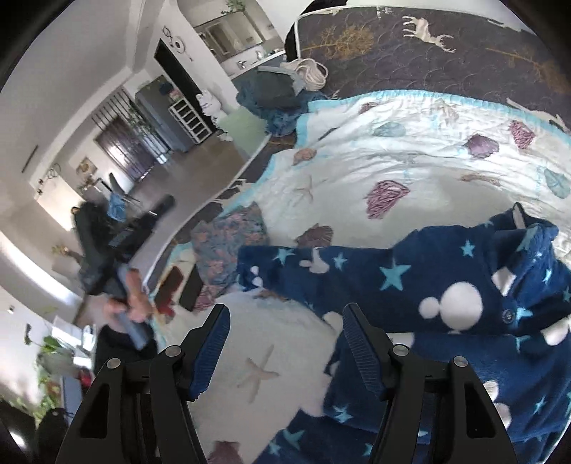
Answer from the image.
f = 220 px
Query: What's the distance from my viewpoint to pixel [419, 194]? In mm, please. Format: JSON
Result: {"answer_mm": 364}
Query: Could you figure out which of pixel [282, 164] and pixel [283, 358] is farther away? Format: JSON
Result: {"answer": "pixel [282, 164]"}
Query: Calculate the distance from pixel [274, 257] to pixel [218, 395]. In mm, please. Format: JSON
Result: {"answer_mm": 316}
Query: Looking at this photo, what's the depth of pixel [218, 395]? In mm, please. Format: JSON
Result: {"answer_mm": 364}
